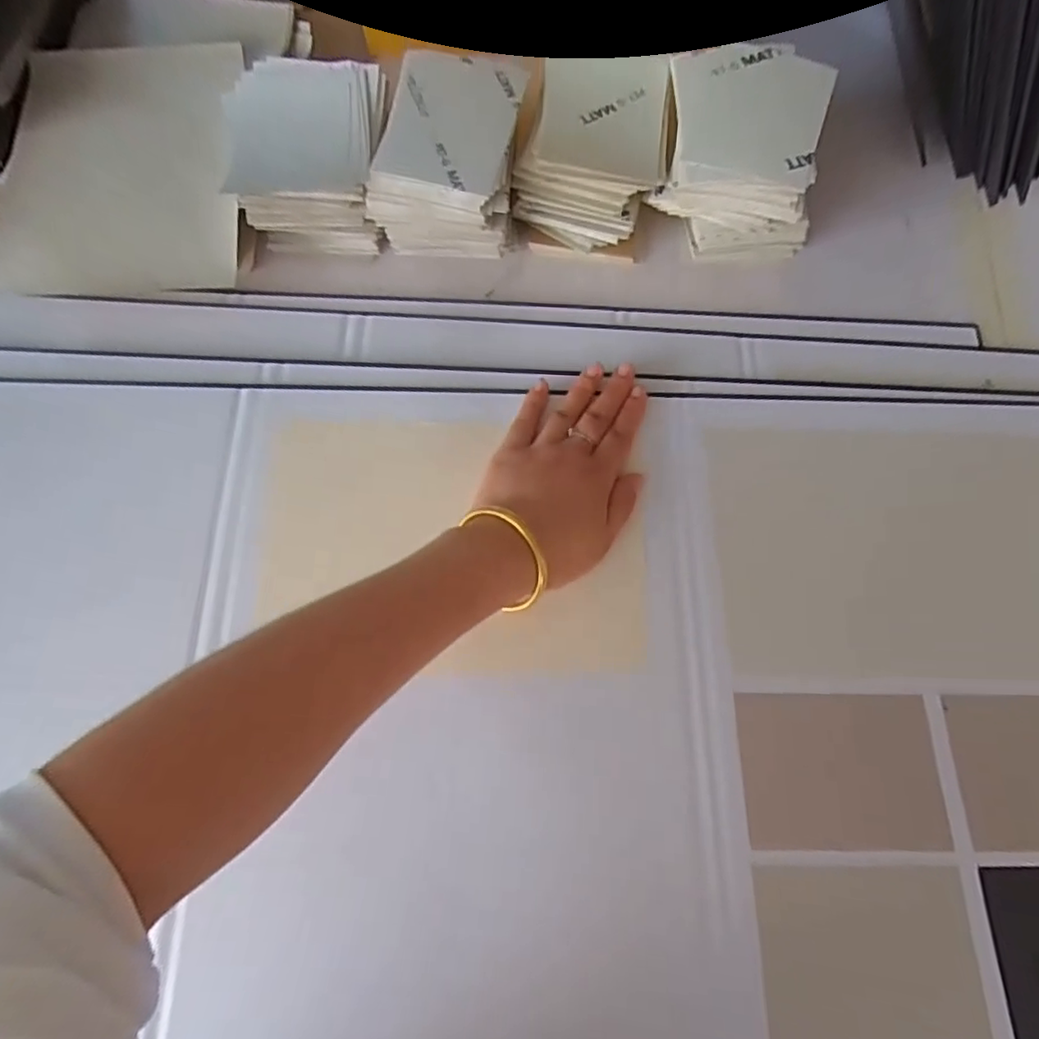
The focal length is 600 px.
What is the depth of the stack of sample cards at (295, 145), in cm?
44.0
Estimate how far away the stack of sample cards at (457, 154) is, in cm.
43.6
